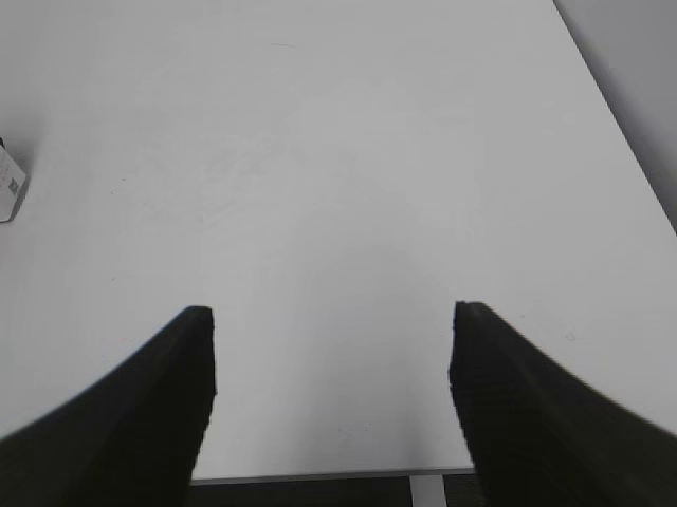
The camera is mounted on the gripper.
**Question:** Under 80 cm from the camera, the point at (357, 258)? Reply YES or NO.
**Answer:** YES

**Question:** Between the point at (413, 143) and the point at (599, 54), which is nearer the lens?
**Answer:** point at (413, 143)

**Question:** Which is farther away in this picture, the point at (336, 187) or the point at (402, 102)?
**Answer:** point at (402, 102)

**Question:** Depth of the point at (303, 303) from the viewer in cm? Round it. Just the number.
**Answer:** 39

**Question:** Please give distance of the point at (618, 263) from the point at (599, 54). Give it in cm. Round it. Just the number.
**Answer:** 30

